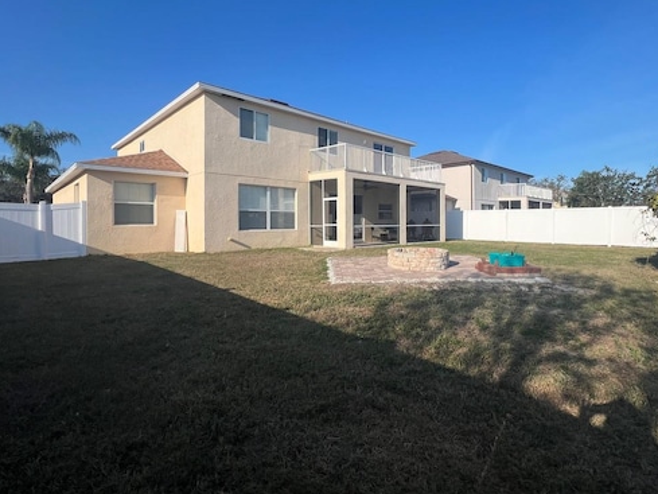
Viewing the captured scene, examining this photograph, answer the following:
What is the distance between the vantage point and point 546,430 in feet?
9.30

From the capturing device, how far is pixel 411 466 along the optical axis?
248 centimetres

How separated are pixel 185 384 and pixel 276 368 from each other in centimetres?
82

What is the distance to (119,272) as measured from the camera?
1029 centimetres

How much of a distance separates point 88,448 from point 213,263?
370 inches

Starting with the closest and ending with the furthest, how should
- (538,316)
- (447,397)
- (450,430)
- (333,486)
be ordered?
(333,486) → (450,430) → (447,397) → (538,316)

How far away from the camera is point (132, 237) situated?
1505 centimetres

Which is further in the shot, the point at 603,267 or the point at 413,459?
the point at 603,267

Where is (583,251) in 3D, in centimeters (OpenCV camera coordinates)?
(1130, 17, 1634)

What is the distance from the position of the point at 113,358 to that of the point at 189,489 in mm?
2416

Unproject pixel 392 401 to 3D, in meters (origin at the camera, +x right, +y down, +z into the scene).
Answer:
(0.54, 1.27, 3.28)

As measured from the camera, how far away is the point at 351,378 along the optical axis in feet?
12.2

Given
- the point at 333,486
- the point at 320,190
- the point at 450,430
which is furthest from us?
the point at 320,190

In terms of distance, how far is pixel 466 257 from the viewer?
13.4m

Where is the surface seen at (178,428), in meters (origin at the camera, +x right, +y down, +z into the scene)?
(-1.05, 1.27, 2.96)

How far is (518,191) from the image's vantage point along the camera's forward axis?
3251 centimetres

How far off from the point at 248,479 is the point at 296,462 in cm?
30

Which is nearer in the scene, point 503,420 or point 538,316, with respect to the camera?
point 503,420

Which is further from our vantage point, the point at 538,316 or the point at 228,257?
the point at 228,257

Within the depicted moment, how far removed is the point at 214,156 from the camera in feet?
49.4

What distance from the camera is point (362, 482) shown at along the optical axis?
236 cm

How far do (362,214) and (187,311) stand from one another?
16378 mm

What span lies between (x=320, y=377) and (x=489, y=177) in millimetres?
32608
